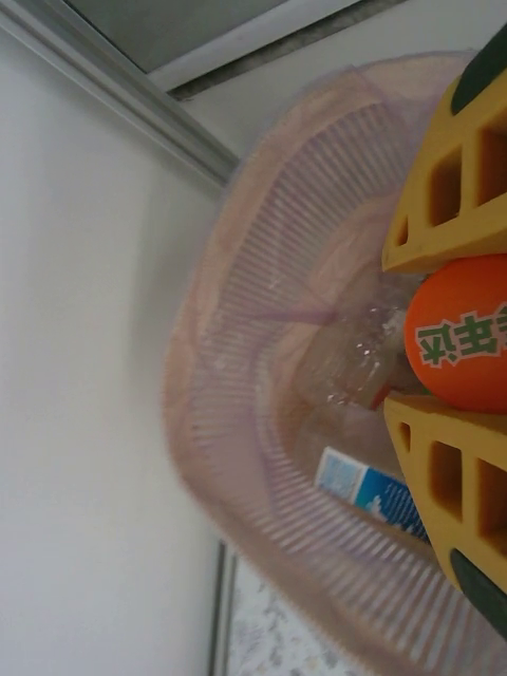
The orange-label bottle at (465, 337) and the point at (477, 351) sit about 0.3 centimeters from each other.
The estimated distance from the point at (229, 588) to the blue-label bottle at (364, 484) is 39.1 centimeters.
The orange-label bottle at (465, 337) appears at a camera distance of 7.5 centimeters.
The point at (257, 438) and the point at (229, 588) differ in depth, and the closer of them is the point at (257, 438).
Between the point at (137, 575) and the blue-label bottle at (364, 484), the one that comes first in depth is the blue-label bottle at (364, 484).
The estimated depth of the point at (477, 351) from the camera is 7.4 centimeters.
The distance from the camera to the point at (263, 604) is 50.7 centimeters.
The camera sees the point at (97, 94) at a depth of 40.2 centimeters.
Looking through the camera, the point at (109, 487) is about 44.1 centimeters away.
